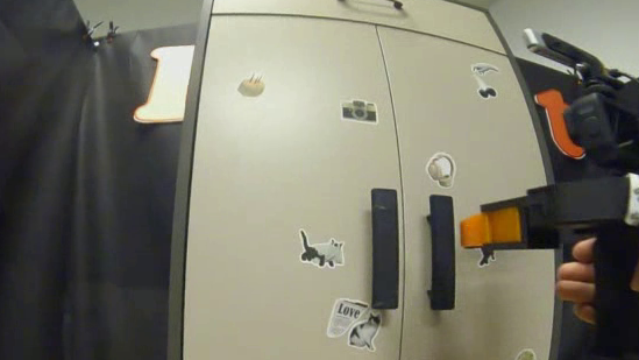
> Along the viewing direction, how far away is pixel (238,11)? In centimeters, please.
Close to 51.0 centimetres.
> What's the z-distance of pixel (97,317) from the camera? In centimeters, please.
It's 72.9 centimetres away.
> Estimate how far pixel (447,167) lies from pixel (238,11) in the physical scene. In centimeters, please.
roughly 38.8 centimetres
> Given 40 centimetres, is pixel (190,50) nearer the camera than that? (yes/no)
No
